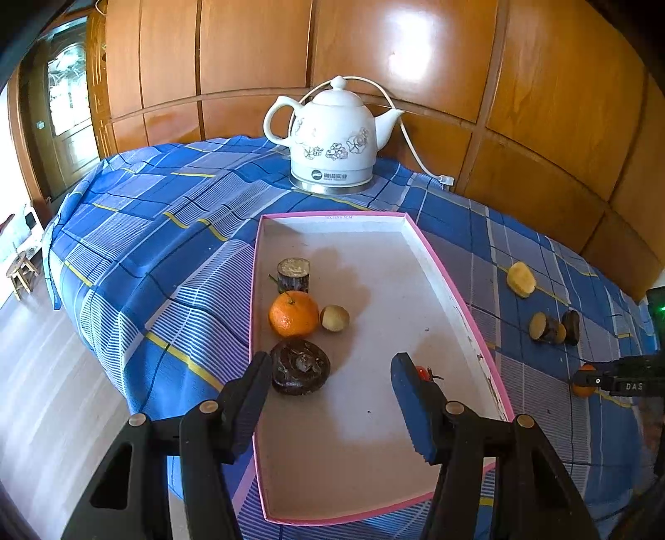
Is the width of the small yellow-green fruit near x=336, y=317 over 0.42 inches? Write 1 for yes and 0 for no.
1
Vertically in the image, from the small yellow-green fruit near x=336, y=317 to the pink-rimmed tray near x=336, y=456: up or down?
down
